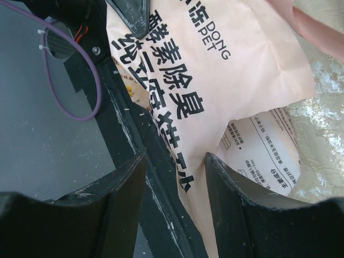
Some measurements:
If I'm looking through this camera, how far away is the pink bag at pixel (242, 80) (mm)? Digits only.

148

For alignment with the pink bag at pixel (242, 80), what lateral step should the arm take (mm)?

right: 48

